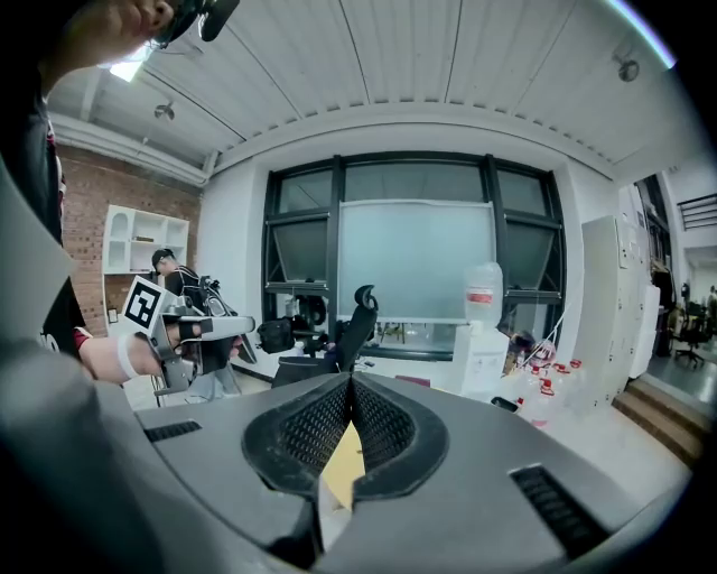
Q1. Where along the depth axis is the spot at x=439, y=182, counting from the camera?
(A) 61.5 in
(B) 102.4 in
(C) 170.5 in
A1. (A) 61.5 in

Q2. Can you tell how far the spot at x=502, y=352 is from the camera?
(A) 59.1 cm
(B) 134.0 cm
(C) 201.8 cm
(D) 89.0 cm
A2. (D) 89.0 cm

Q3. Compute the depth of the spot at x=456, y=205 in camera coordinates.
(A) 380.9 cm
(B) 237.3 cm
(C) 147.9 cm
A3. (C) 147.9 cm

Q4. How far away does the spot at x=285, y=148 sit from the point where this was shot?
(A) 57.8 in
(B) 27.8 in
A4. (A) 57.8 in

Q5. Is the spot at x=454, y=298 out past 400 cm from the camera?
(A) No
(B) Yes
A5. (A) No

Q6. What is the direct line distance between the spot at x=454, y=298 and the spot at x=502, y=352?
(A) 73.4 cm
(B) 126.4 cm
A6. (A) 73.4 cm

